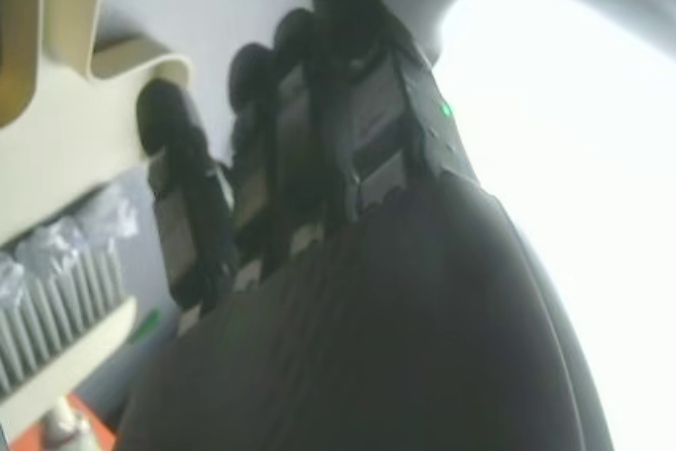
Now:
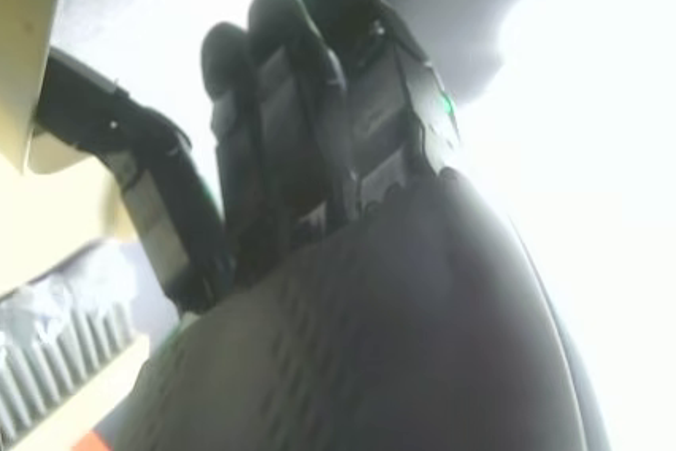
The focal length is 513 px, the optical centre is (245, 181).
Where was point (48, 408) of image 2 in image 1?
[53, 354]
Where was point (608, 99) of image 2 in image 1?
[518, 86]
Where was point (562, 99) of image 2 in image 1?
[482, 87]
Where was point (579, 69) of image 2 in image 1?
[495, 61]
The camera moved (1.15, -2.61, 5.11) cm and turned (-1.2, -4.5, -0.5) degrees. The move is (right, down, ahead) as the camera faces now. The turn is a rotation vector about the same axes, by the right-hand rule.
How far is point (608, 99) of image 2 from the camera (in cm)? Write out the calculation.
Match in image 1: (518, 86)
Lens distortion: small
Without the rotation = (518, 86) rotated by (1.2, 4.5, 0.5) degrees = (574, 73)
Shift in x = 574 − 608 = -34 px
Pixels from centre = 574 − 245 = 329 px
Depth = (focal length × move right − pixels from centre × move ahead) ÷ shift = (513 × 1.15 − 329 × 5.11) ÷ (-34) = (589.95 − 1681.19) ÷ (-34) = -1091.24 ÷ (-34) = 32.1 cm
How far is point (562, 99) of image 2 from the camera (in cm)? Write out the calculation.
Match in image 1: (482, 87)
Lens distortion: small
Without the rotation = (482, 87) rotated by (1.2, 4.5, 0.5) degrees = (535, 74)
Shift in x = 535 − 562 = -27 px
Pixels from centre = 535 − 245 = 290 px
Depth = (focal length × move right − pixels from centre × move ahead) ÷ shift = (513 × 1.15 − 290 × 5.11) ÷ (-27) = (589.95 − 1481.9) ÷ (-27) = -891.95 ÷ (-27) = 33.0 cm
